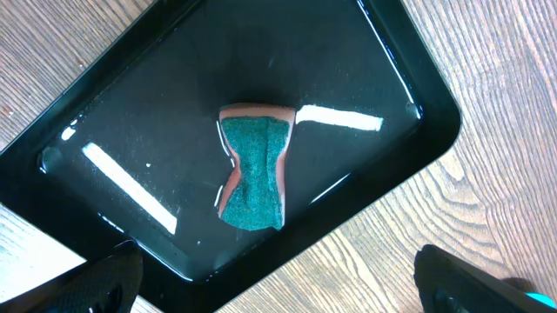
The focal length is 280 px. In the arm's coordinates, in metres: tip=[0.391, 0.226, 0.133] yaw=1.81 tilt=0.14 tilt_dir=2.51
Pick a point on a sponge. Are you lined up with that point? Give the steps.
Sponge: pixel (256, 124)
Spot straight below the gripper: (261, 152)
Error right in the picture ~ -0.004 m
Error up in the picture ~ 0.019 m
Picture right, in the arm's axes = (cos(yaw), sin(yaw)) = (cos(1.81), sin(1.81)) = (-0.237, 0.972)
Picture up, in the arm's axes = (-sin(yaw), cos(yaw)) = (-0.972, -0.237)
Move = error right * picture right + error up * picture up = -0.004 * (-0.237, 0.972) + 0.019 * (-0.972, -0.237) = (-0.018, -0.008) m
Goal = tip + move = (0.391, 0.226) + (-0.018, -0.008) = (0.373, 0.218) m
Distance to move = sqrt((-0.018)**2 + (-0.008)**2) = 0.01970 m
Lined up (within 0.02 m)? 0.01970 < 0.02, so yes
